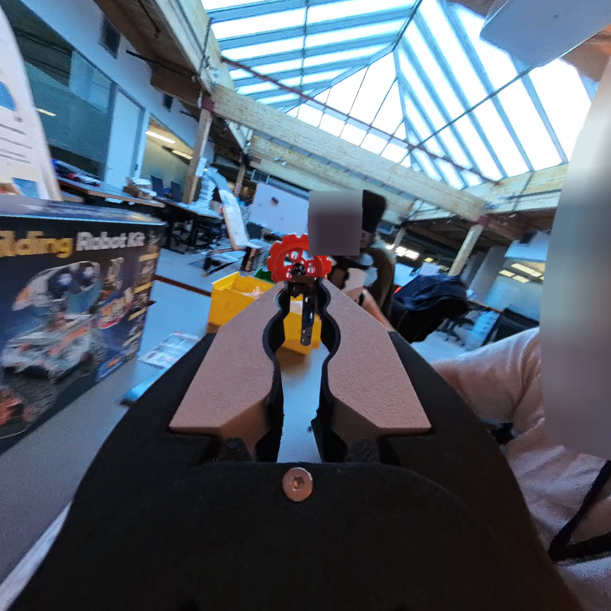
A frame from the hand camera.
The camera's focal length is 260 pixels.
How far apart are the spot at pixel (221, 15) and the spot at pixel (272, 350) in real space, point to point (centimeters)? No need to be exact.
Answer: Just about 726 centimeters.
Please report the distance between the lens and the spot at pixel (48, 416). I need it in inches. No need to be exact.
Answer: That's 11 inches.
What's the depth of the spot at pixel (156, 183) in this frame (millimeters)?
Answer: 4443 millimeters from the camera.
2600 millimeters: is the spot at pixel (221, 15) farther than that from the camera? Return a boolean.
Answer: true
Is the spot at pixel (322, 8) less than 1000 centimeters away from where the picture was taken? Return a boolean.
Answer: true
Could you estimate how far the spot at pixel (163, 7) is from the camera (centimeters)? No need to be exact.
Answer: It's 356 centimeters away.
